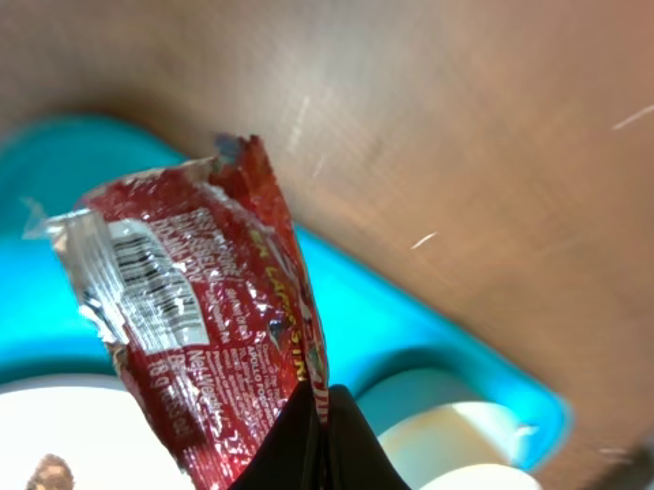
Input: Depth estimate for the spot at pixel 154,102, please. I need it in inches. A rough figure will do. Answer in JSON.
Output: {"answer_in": 7}
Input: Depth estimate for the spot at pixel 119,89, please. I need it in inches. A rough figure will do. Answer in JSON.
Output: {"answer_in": 7}
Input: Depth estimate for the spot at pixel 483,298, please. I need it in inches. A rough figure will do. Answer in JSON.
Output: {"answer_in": 11}
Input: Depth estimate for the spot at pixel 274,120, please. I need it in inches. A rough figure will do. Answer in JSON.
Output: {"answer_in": 8}
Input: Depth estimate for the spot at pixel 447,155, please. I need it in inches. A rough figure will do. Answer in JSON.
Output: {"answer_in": 9}
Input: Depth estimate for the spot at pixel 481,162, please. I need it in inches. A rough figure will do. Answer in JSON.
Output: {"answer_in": 9}
